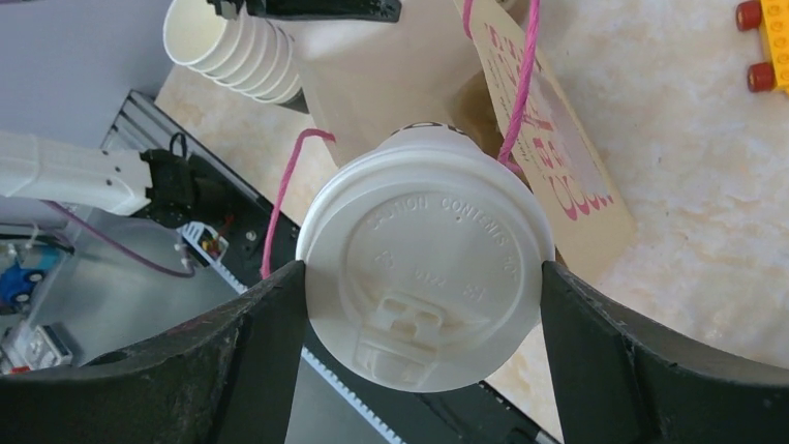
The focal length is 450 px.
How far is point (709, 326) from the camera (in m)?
0.428
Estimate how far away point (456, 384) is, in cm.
14.5
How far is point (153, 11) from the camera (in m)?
0.735
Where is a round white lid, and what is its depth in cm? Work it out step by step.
Position in the image: (426, 267)
Edges: (332, 356), (513, 175)
Size in the image = sqrt((513 - 332)^2 + (356 - 175)^2) = 256 px
Real size: about 8.2 cm
Depth = focal length * real size / size in the image = 450 * 8.2 / 256 = 14.4 cm
